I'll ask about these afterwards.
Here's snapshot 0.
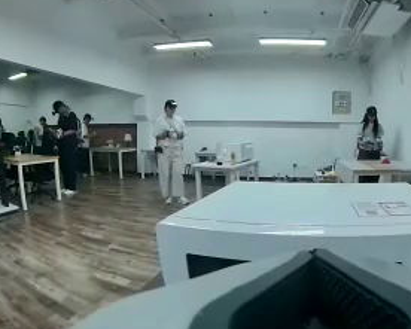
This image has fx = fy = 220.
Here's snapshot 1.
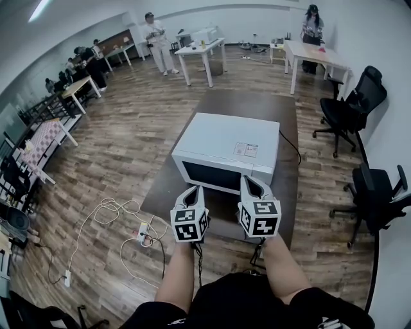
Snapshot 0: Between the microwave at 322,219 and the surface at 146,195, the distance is 4.4 meters.
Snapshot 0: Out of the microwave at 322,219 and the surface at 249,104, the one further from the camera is the surface at 249,104.
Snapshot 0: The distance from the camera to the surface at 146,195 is 4.4 meters.
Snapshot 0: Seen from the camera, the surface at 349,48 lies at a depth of 3.6 meters.
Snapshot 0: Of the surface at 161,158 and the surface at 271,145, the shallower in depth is the surface at 161,158.
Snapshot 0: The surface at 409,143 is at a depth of 2.3 meters.
